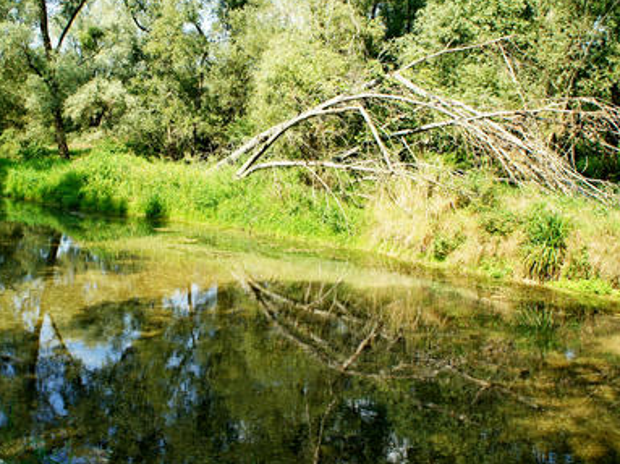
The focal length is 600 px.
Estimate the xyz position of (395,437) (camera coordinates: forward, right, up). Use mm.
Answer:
(5493, 761, -1850)

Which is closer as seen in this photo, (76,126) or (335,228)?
(335,228)

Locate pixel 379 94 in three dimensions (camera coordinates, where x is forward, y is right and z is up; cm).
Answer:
(1322, 148, 298)

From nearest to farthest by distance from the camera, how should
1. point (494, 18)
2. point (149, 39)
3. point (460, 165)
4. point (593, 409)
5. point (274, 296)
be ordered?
point (593, 409)
point (274, 296)
point (460, 165)
point (494, 18)
point (149, 39)

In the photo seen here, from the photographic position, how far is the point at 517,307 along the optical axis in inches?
417

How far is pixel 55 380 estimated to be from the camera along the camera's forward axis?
19.9 ft

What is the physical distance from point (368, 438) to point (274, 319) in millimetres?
3858

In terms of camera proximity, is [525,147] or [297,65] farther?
[297,65]

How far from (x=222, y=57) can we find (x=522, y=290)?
2063 centimetres

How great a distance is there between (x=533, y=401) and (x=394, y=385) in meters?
1.44

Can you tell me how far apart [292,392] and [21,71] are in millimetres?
27280

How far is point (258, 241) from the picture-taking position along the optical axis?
1623 cm

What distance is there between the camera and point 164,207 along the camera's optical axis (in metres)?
20.2

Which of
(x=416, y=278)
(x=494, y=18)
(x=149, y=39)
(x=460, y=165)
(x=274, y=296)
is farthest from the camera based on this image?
(x=149, y=39)

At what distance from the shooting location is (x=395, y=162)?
1358 centimetres

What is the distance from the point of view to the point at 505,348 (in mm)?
8393

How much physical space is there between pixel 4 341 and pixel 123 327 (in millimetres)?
1575

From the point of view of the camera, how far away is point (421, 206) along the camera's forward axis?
14.1 metres

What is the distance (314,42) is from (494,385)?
14.4 m

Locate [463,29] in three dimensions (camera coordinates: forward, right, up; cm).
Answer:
(2262, 555, 738)

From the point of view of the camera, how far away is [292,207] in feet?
56.3

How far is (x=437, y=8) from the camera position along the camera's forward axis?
922 inches
